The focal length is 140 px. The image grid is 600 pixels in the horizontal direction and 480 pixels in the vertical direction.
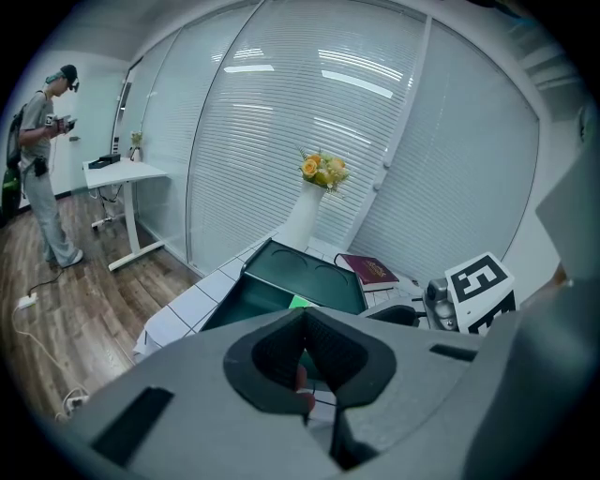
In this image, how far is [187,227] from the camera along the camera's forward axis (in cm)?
94.0

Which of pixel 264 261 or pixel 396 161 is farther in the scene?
pixel 396 161

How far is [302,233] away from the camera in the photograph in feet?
1.412

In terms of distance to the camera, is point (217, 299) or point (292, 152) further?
point (292, 152)

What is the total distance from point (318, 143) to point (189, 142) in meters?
0.850

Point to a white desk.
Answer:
[121, 173]

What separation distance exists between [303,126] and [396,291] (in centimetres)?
82.5

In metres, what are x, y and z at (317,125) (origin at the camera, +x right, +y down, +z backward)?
(0.073, -0.518, -0.536)

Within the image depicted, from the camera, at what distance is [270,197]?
2.309 ft

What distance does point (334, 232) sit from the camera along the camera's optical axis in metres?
0.685

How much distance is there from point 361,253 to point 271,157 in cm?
66.5

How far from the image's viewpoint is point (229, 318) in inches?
8.29

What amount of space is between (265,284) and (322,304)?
106 millimetres

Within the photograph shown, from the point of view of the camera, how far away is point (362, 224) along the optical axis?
64.6 centimetres

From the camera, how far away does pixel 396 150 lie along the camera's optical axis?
19.12 inches

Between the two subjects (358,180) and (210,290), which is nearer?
(210,290)

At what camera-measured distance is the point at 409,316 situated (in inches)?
5.80

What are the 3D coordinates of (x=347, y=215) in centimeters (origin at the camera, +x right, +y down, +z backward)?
(21.7, -11.5, -64.3)

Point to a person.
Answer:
[42,169]
